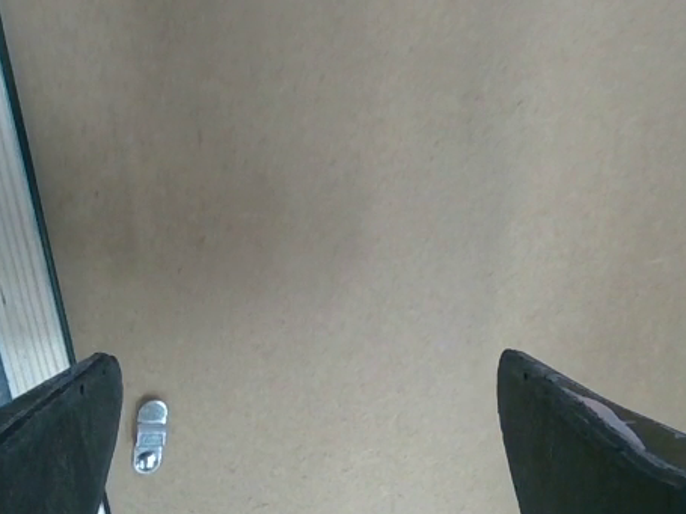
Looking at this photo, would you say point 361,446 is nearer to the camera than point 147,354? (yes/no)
no
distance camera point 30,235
14.9 centimetres
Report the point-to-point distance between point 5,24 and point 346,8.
8.0 centimetres
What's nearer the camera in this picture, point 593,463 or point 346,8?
point 593,463
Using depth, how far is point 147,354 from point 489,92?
12.1 centimetres
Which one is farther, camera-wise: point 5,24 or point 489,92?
point 489,92
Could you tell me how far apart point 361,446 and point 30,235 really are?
11.7 centimetres
